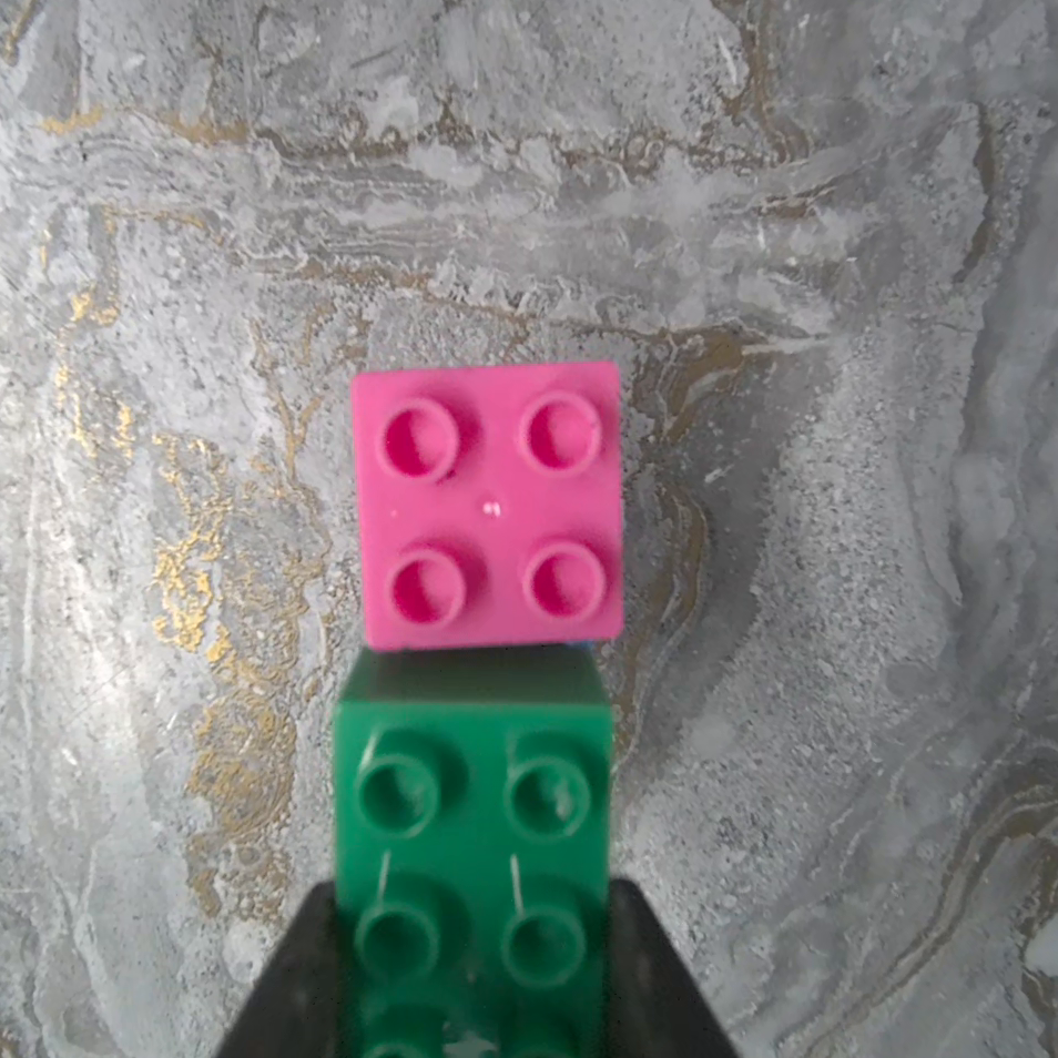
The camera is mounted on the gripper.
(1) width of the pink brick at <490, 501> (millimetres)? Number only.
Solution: 31
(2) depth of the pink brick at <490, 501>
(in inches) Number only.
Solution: 3.4
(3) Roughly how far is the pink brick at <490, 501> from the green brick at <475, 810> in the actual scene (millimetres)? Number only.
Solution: 32
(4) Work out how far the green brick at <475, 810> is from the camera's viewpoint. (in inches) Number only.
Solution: 3.2
